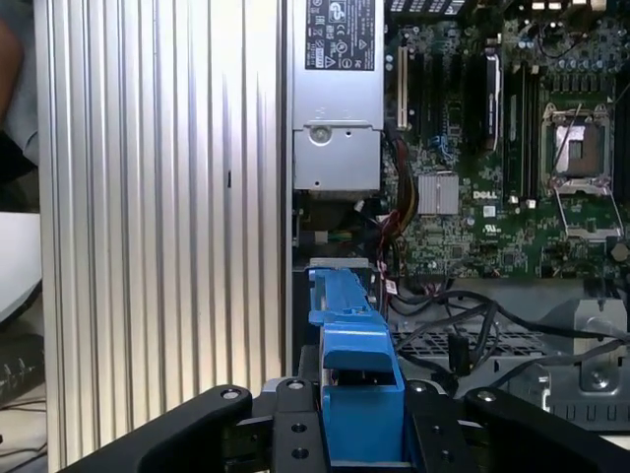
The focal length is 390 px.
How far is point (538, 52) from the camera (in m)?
0.434
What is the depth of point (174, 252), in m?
0.469
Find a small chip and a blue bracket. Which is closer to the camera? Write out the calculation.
Small chip: pixel (488, 209), depth ≈ 43.9 cm
Blue bracket: pixel (364, 414), depth ≈ 10.2 cm
Depths: 10.2 < 43.9
Closer to the camera: blue bracket
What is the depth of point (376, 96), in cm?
28.8
